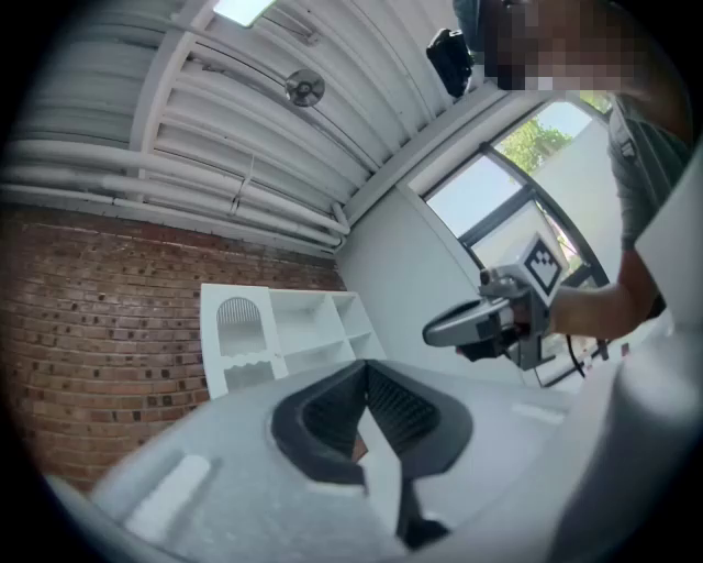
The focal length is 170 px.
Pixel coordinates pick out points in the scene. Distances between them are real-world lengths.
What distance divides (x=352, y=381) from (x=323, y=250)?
5.927 ft

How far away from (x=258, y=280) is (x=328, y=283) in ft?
2.291

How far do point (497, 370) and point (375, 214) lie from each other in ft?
5.526

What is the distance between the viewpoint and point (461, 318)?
162 mm

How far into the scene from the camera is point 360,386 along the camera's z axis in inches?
3.92

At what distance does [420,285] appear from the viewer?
1.284 meters

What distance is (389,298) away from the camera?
1.445 m

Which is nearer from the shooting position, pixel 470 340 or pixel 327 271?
pixel 470 340

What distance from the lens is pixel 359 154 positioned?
127.8 centimetres

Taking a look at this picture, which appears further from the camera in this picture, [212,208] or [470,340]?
[212,208]

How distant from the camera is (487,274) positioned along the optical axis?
7.53 inches

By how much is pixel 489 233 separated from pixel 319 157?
1.623 metres

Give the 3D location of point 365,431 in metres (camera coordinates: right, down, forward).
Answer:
(0.045, 0.890, 0.759)

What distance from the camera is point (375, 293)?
1.545 m

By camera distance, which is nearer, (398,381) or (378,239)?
(398,381)

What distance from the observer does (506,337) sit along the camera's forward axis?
0.513 ft

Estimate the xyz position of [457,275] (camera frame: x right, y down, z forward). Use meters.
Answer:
(0.737, -0.025, 1.114)

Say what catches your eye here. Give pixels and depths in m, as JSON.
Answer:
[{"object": "door", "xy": [243, 331], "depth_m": 0.579}]
